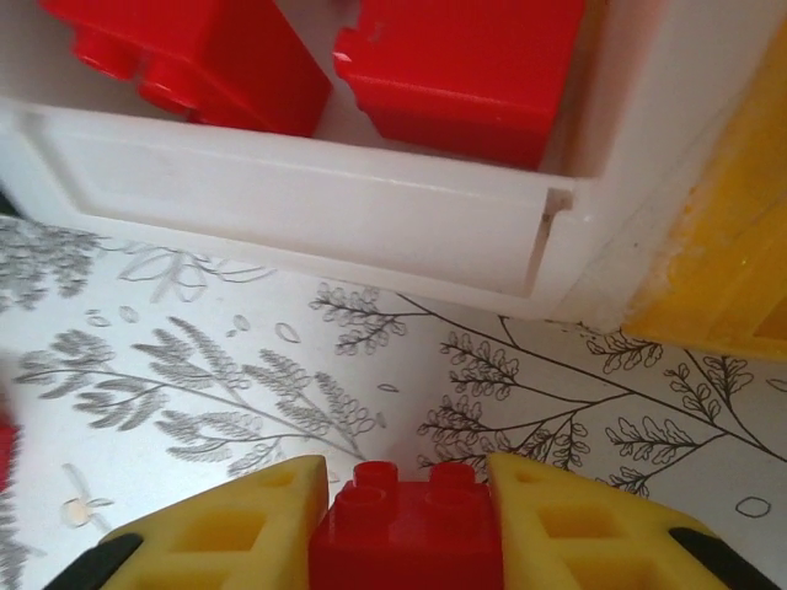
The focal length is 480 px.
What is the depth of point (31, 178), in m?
0.09
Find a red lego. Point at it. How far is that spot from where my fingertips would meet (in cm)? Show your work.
Where the fingertips would meet: at (403, 477), depth: about 9.3 cm
Red lego: at (446, 74), depth: about 8.4 cm
Ahead = object depth - fingertip depth = 8.4 - 9.3 = -0.9 cm
Right of the fingertips: about 0.8 cm
Down from the fingertips: about -7.4 cm
Straight-line distance = sqrt(ahead^2 + right^2 + down^2) = sqrt((-0.9)^2 + 0.8^2 + (-7.4)^2) = 7.5 cm
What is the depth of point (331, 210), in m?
0.08
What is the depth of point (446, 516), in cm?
7.7
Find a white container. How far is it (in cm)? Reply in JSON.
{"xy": [351, 205], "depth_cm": 7.9}
